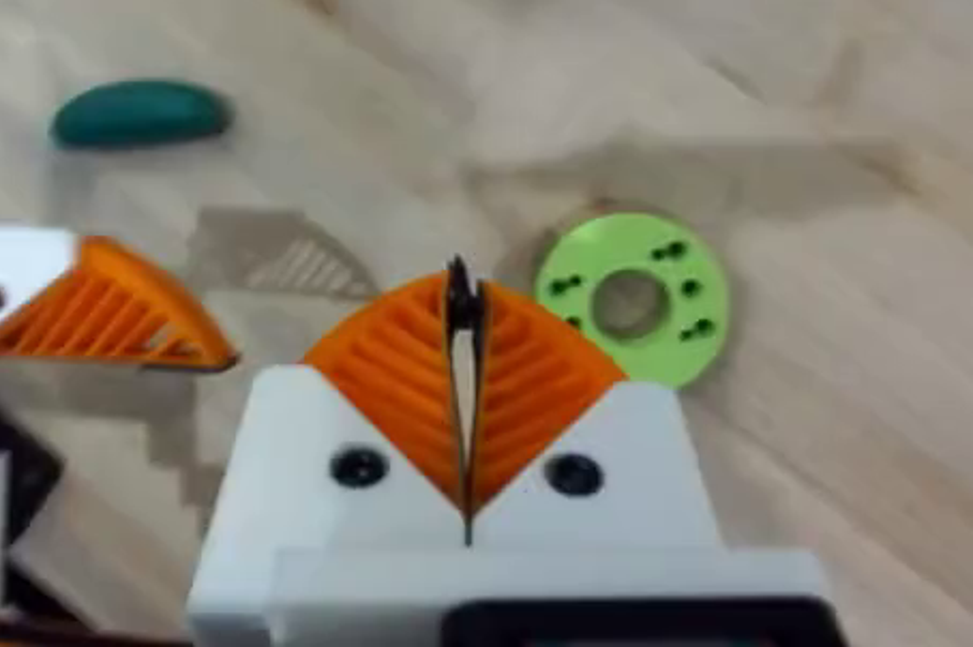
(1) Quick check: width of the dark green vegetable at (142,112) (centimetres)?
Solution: 3.3 centimetres
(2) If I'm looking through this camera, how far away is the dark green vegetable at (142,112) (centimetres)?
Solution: 37.6 centimetres
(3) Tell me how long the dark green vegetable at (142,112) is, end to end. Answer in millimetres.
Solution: 85 millimetres
